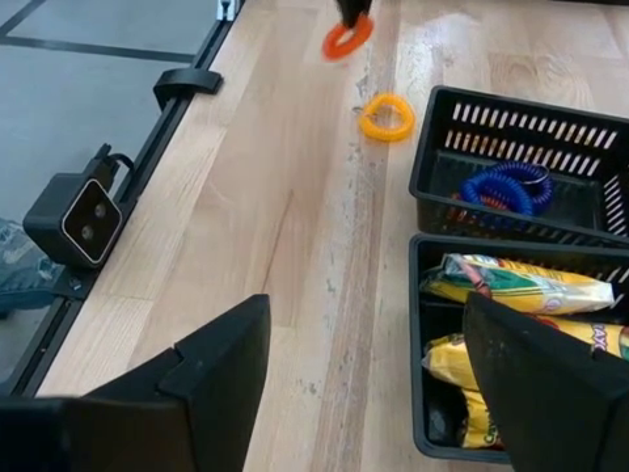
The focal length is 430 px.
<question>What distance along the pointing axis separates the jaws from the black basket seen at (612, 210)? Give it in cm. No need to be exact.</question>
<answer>19 centimetres</answer>
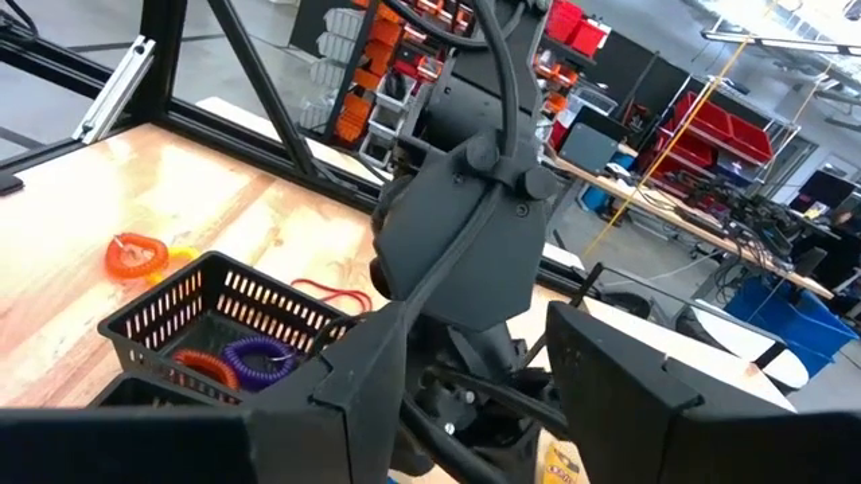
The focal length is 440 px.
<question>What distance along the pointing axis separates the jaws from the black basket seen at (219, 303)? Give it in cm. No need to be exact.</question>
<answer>23 centimetres</answer>
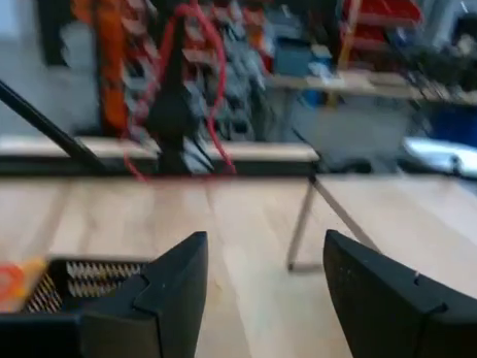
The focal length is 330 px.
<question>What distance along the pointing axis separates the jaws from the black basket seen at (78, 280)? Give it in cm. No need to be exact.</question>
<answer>22 centimetres</answer>
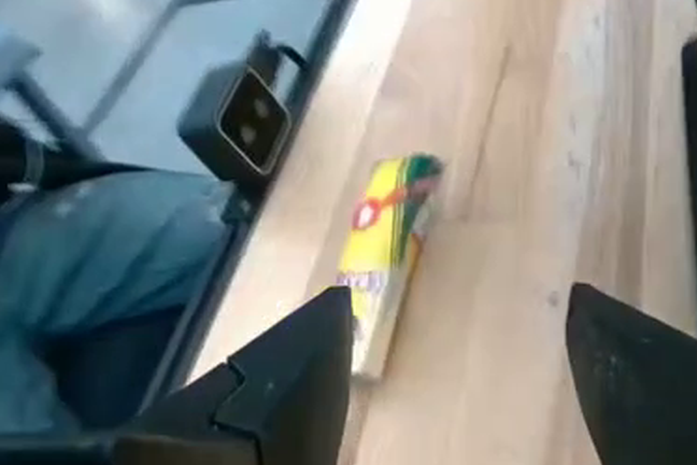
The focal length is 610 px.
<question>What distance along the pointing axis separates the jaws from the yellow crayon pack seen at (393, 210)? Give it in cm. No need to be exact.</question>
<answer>13 centimetres</answer>
